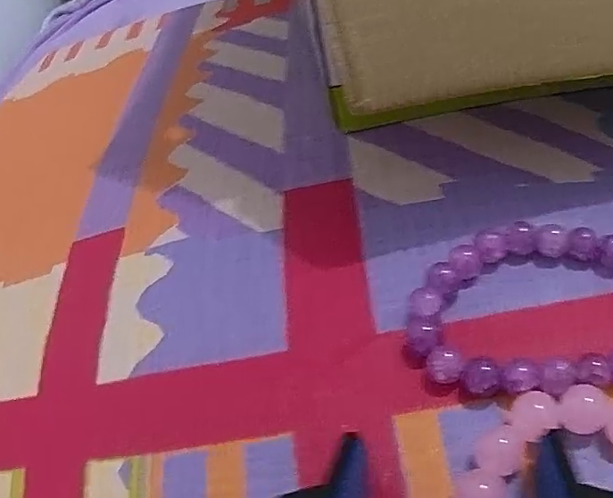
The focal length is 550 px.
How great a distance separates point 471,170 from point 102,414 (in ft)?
0.443

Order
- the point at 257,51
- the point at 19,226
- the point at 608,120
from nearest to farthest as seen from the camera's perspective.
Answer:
the point at 608,120 < the point at 19,226 < the point at 257,51

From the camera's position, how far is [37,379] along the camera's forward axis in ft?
0.511

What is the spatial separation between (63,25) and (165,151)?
112.4 cm

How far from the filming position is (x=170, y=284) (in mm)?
168

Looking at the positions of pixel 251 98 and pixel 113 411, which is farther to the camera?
pixel 251 98

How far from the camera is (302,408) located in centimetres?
12.9

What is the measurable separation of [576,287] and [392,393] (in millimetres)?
58

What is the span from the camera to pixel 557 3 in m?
0.125

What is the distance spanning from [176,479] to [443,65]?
0.391ft

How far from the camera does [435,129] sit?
0.628 ft

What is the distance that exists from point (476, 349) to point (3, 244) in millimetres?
193

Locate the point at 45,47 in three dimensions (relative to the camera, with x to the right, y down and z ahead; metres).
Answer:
(-0.592, -0.444, 1.055)

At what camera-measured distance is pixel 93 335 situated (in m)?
0.162

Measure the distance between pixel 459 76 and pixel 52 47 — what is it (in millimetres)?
1165

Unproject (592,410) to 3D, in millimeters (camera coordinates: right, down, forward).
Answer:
(63, 36, 106)

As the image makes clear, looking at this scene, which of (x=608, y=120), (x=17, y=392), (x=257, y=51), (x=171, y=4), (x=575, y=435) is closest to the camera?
(x=575, y=435)

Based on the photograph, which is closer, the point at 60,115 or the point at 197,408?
the point at 197,408

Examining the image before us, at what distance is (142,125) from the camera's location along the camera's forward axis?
242 mm

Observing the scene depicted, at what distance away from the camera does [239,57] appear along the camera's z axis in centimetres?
26.7

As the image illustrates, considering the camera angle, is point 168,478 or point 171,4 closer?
point 168,478

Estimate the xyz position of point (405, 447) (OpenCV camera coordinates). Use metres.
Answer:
(0.021, 0.044, 0.116)

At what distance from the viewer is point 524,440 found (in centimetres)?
10.7
